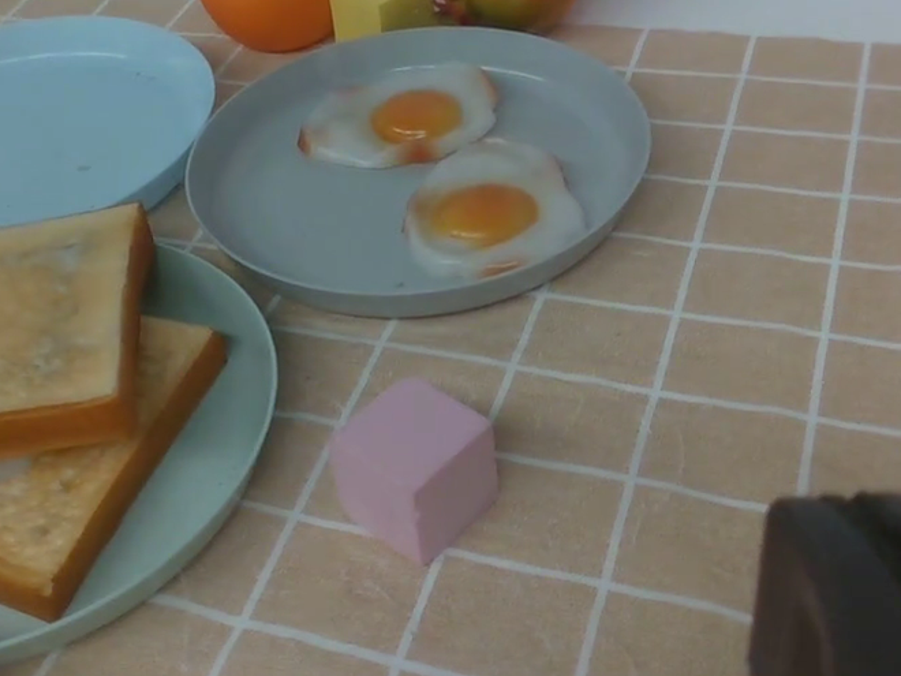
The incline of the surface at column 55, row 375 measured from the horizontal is 2°.
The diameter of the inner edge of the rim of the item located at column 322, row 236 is 171 mm.
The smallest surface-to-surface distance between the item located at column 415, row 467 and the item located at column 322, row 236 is 62 mm.
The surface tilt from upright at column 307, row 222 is 89°.
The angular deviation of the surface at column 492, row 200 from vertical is 86°.
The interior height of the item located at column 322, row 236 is 16 mm.
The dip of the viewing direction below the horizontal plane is 43°.
